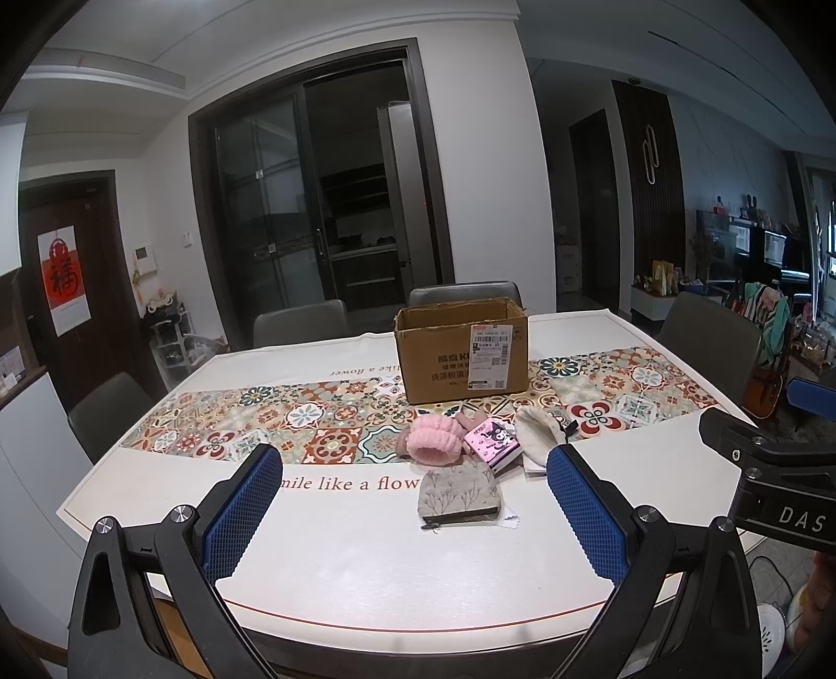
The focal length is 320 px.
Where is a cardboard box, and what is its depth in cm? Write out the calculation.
Position in the image: (437, 350)
Endpoints: (399, 358), (527, 341)
Size in pixels = √((527 - 399)² + (358 - 341)²) = 129 px
Actual size ≈ 22.9 cm
Distance from the camera = focal length · actual size / size in pixels = 320 · 22.9 / 129 = 56.8 cm
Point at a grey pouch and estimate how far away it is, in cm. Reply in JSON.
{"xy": [463, 491], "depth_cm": 37.3}
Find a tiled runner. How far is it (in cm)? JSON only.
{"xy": [346, 420], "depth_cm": 59.1}
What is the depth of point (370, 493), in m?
0.415
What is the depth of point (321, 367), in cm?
83.0
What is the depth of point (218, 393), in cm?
77.7
